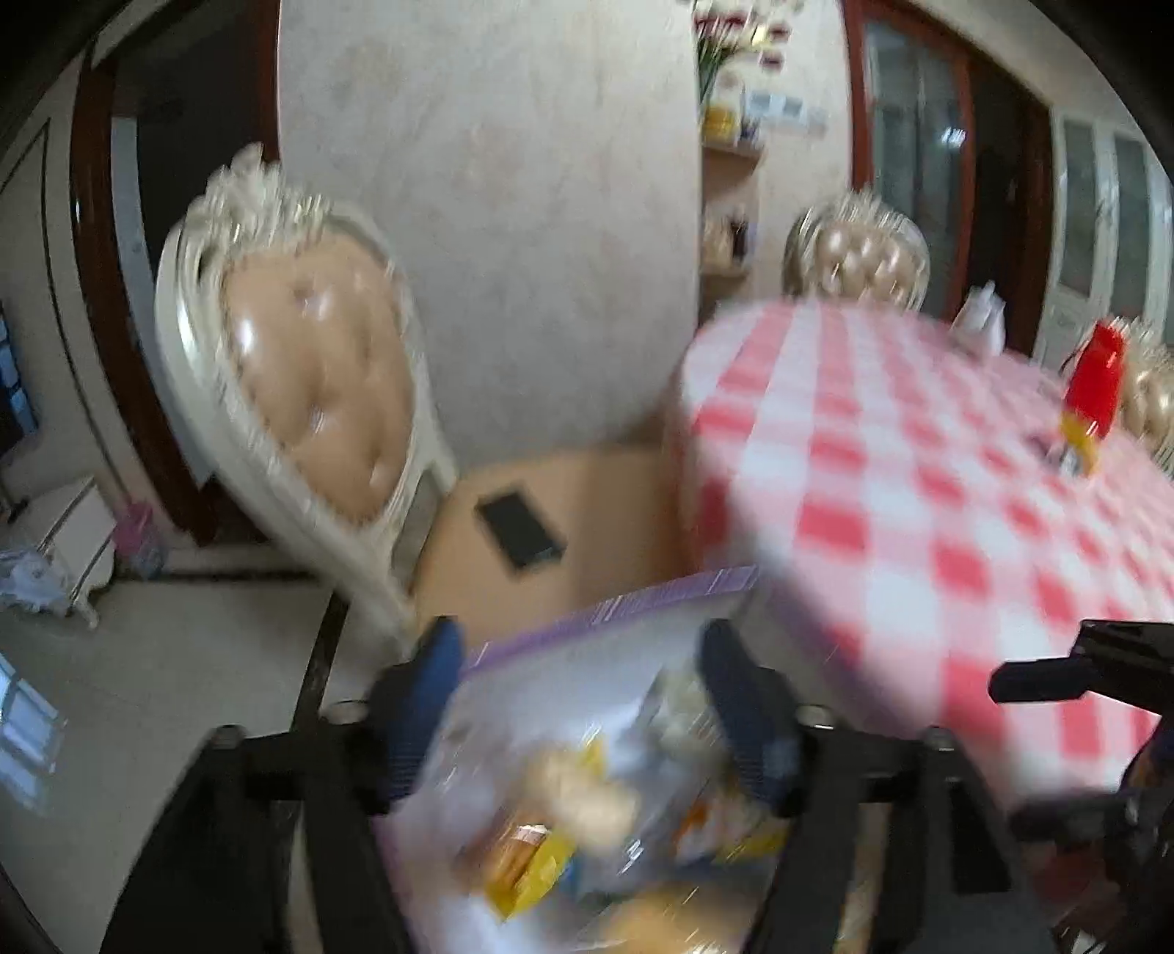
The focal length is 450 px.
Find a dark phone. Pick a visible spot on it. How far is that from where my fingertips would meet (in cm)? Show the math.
Where the fingertips would meet: at (579, 625), depth ~ 13.1 cm
Dark phone: at (522, 529), depth ~ 63.6 cm
Ahead = object depth - fingertip depth = 63.6 - 13.1 = 50.5 cm
Right of the fingertips ~ -8.2 cm
Down from the fingertips ~ -0.4 cm
Straight-line distance = sqrt(ahead**2 + right**2 + down**2) = sqrt(50.5**2 + (-8.2)**2 + (-0.4)**2) = 51.2 cm
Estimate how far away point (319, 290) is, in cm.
41.5
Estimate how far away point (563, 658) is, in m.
0.250
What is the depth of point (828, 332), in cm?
65.6
